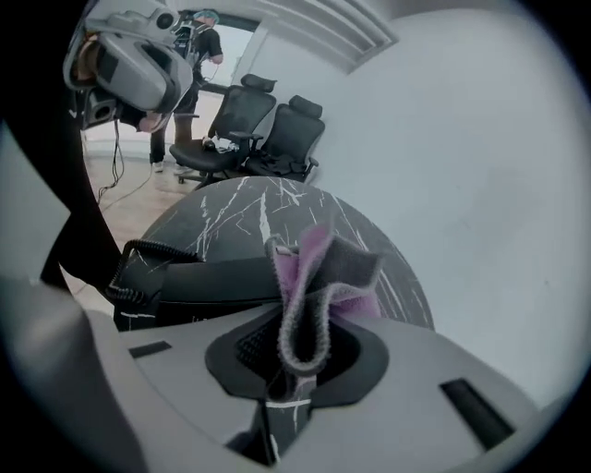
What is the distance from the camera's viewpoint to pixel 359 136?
85.6 centimetres

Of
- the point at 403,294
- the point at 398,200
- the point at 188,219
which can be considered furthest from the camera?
the point at 398,200

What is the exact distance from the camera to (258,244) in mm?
251

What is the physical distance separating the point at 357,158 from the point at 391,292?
0.881m

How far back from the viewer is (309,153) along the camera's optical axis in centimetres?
144.5

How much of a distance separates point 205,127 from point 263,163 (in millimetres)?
913

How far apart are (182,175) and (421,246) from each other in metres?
1.934

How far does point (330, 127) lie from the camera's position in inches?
47.68

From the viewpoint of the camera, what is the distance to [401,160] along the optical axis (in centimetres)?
57.9

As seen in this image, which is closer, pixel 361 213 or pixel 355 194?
pixel 361 213

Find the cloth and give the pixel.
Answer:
(318, 277)

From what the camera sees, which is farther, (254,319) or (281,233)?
(281,233)

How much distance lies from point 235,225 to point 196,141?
128.1 cm

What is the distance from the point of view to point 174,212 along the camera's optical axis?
0.677 feet

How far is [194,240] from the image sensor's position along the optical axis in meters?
0.197

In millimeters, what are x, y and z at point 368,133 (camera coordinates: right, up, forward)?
(481, 697, 778)

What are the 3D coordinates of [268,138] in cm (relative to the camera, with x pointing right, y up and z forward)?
(-30.9, 97.9, 123.3)

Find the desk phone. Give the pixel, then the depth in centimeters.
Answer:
(199,277), 13.0 centimeters

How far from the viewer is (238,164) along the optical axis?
3.394 ft
